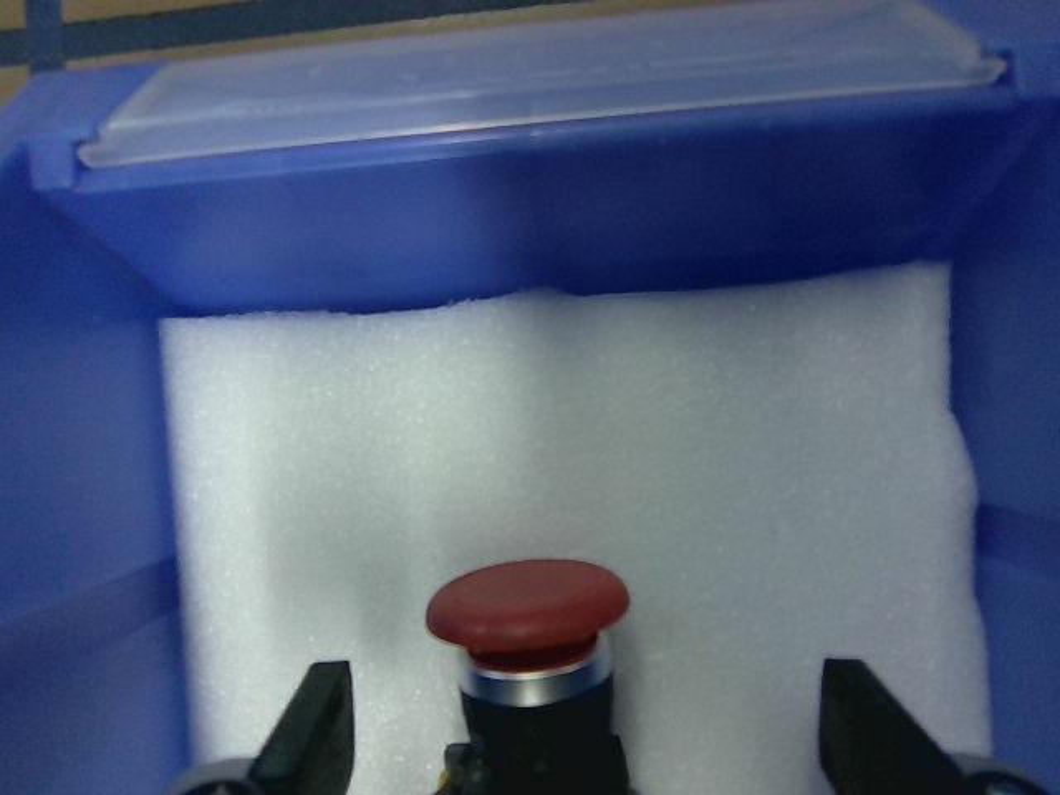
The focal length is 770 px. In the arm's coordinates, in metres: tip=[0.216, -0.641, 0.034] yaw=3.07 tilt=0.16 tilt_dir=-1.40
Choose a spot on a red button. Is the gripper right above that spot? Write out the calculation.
Red button: pixel (524, 613)
Going straight down, the gripper lands at: (593, 676)
Gap right in the image ≈ -0.012 m
Gap up in the image ≈ 0.019 m
Image right, in the arm's axes = (cos(yaw), sin(yaw)) = (cos(3.07), sin(3.07)) = (-0.997, 0.072)
Image up, in the arm's axes = (-sin(yaw), cos(yaw)) = (-0.072, -0.997)
Move = gap right × image right + gap up × image up = -0.012 × (-0.997, 0.072) + 0.019 × (-0.072, -0.997) = (0.011, -0.020) m
Goal = tip + move = (0.216, -0.641) + (0.011, -0.020) = (0.227, -0.661) m
Length of the move = √(0.011² + (-0.020)²) = 0.023 m
Lined up (within 0.02 m)? 0.023 ≥ 0.02, so no
